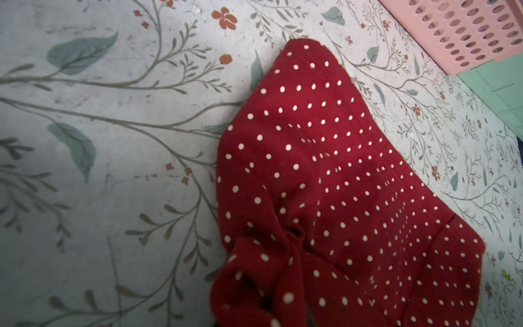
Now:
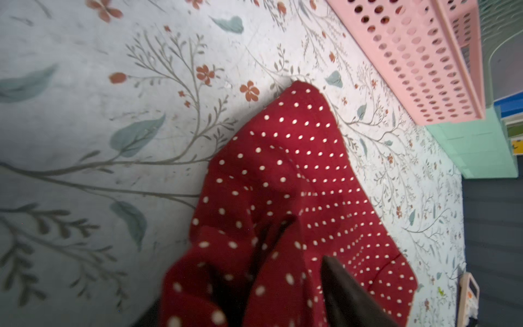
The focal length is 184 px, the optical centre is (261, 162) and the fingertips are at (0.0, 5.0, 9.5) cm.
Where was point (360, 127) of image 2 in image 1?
[372, 71]
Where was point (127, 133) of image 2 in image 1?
[68, 49]
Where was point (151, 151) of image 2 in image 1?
[101, 71]
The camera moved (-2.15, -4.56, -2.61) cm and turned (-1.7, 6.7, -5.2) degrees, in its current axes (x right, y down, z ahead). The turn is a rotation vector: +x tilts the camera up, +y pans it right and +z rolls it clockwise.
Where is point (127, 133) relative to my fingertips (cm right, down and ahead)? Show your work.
Same point in image 1: (68, 49)
Lens distortion: small
With the camera's turn undone = (68, 49) rotated by (1.7, -6.7, 5.2) degrees = (25, 3)
Shift in y = 3 - 133 = -130 px
Pixels from centre = 3 - 162 = -159 px
Depth = (focal length * move down - pixels from centre * move ahead) / shift = (184 * (-4.56) - (-159) * (-2.61)) / (-130) = (-839.04 - 414.99) / (-130) = -1254.03 / (-130) = 9.6 cm
Right of the camera = (x - centre x) * depth / focal length = (127 - 261) * 9.6 / 184 = -7.0 cm
Down from the camera = (y - centre y) * depth / focal length = (133 - 162) * 9.6 / 184 = -1.5 cm
From the fingertips = (right, down, depth) - fingertips = (-7.0, -1.5, 9.6) - (0.0, 5.0, 9.5) = (-7.0, -6.5, 0.1) cm
Between the fingers? no
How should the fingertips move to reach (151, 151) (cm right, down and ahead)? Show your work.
Same point in image 1: (101, 71)
Lens distortion: small
With the camera's turn undone = (101, 71) rotated by (1.7, -6.7, 5.2) degrees = (66, 35)
Shift in y = 35 - 151 = -116 px
Pixels from centre = 35 - 162 = -127 px
Depth = (focal length * move down - pixels from centre * move ahead) / shift = (184 * (-4.56) - (-127) * (-2.61)) / (-116) = (-839.04 - 331.47) / (-116) = -1170.51 / (-116) = 10.1 cm
Right of the camera = (x - centre x) * depth / focal length = (151 - 261) * 10.1 / 184 = -6.0 cm
Down from the camera = (y - centre y) * depth / focal length = (151 - 162) * 10.1 / 184 = -0.6 cm
From the fingertips = (right, down, depth) - fingertips = (-6.0, -0.6, 10.1) - (0.0, 5.0, 9.5) = (-6.0, -5.6, 0.6) cm
Between the fingers? no
